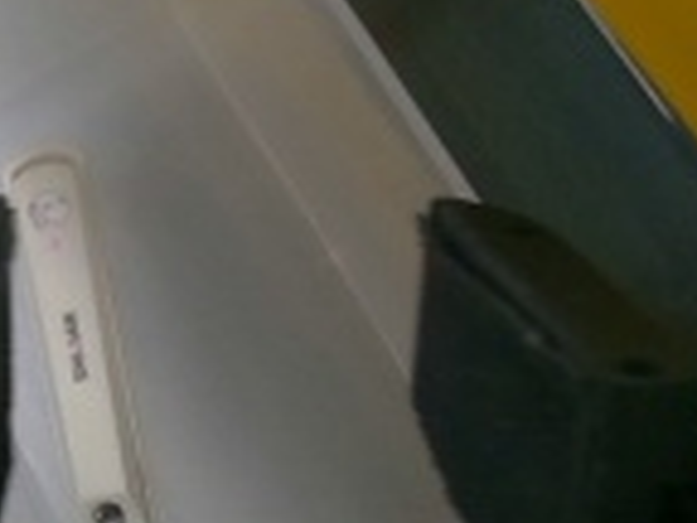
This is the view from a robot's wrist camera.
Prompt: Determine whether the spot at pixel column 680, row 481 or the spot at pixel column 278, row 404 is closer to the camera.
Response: The spot at pixel column 680, row 481.

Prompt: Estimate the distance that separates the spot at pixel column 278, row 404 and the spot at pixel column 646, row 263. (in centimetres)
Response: About 7.5 centimetres.

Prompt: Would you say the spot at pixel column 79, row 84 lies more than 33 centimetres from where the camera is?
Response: No.

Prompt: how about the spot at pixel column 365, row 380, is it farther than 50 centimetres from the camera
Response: No.

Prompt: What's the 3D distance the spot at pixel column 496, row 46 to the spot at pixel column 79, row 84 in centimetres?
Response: About 8.4 centimetres.

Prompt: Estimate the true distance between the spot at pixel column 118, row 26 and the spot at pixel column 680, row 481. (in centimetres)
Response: About 16.5 centimetres.

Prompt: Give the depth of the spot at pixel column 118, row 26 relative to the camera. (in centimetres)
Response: About 21.5 centimetres.

